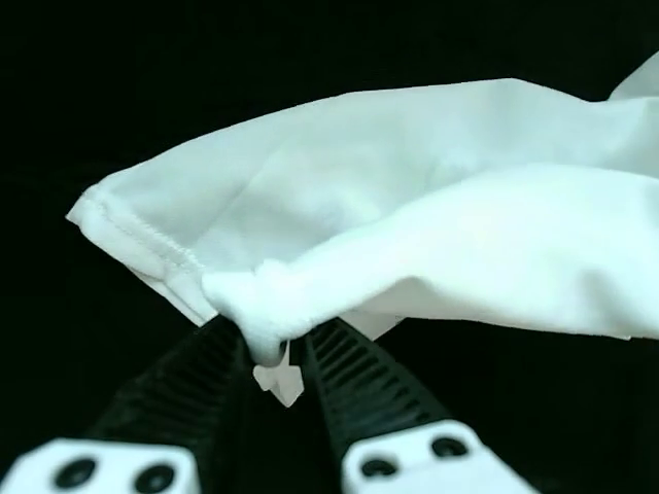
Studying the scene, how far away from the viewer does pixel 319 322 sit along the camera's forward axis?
0.120 metres

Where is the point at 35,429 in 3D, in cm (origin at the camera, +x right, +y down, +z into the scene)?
(-13.2, 8.8, 21.8)

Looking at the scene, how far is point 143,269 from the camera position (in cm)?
20.4

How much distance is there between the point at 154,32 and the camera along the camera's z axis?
213 mm

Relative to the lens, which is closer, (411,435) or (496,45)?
(411,435)

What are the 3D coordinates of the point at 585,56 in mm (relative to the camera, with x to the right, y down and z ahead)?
(129, -89, 226)

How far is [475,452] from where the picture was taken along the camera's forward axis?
0.249 ft

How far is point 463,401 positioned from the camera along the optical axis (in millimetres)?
230

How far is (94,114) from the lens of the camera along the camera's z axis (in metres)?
0.214

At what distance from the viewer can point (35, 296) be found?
21.6 cm

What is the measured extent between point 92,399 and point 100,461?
169 millimetres

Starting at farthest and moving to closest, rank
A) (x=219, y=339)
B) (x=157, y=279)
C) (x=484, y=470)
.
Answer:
(x=157, y=279), (x=219, y=339), (x=484, y=470)

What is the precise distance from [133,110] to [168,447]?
17.7cm

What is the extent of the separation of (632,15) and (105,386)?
1.012 ft

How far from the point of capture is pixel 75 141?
21.4 cm

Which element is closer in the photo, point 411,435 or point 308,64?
point 411,435

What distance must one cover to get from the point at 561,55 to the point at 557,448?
192 millimetres
